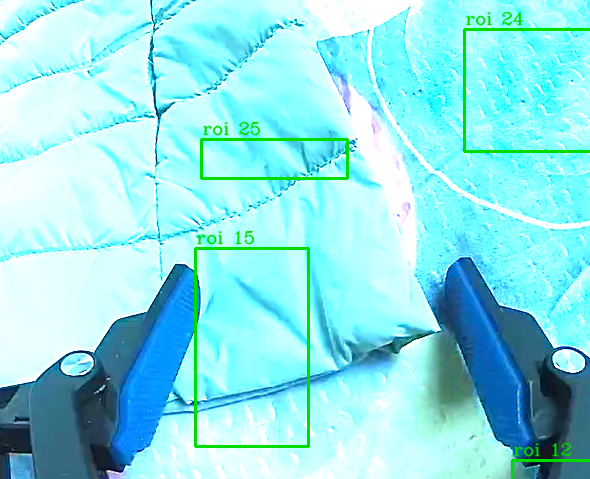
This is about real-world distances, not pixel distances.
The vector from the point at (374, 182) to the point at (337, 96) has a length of 31mm.
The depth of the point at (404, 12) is 156mm.
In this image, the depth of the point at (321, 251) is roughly 119mm.
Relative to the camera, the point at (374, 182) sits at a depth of 121mm.
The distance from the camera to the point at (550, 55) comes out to 131mm.
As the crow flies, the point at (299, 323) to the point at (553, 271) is 70mm.
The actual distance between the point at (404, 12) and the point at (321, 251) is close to 102mm.
